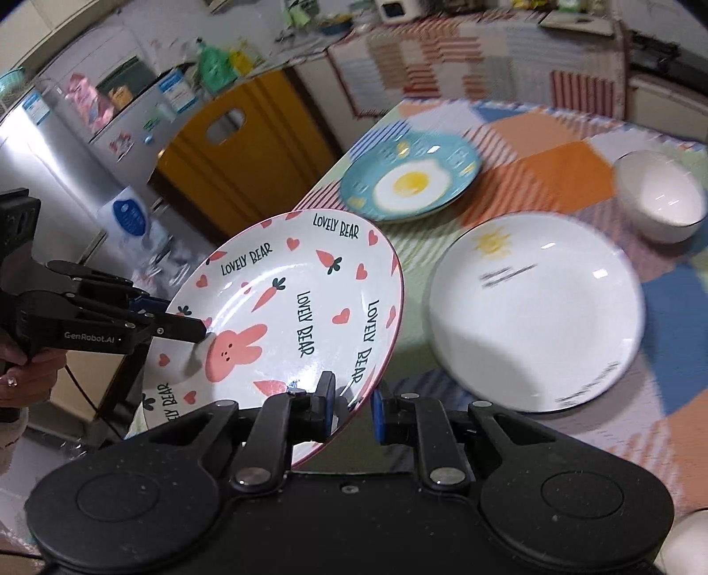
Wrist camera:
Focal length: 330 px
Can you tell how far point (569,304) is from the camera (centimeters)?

I'd estimate 25.0 cm.

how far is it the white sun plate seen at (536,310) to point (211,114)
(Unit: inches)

I'd say 26.7 in.

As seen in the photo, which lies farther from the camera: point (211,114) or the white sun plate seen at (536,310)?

Point (211,114) is farther.

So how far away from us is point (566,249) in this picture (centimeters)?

27.2 cm or so.

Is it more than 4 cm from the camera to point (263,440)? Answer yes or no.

yes

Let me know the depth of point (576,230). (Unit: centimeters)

26.3 cm, roughly.

